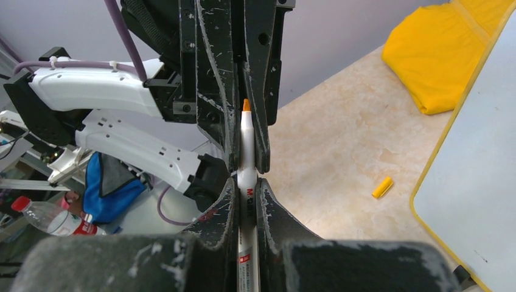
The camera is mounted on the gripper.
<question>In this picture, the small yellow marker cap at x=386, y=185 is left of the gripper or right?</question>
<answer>right</answer>
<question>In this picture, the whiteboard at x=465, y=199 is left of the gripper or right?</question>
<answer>right</answer>
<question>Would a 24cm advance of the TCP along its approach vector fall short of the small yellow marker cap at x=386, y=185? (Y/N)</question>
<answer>N</answer>
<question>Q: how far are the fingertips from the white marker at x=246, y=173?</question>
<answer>2.0cm</answer>
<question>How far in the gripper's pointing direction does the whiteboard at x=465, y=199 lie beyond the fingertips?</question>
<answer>6.5cm</answer>
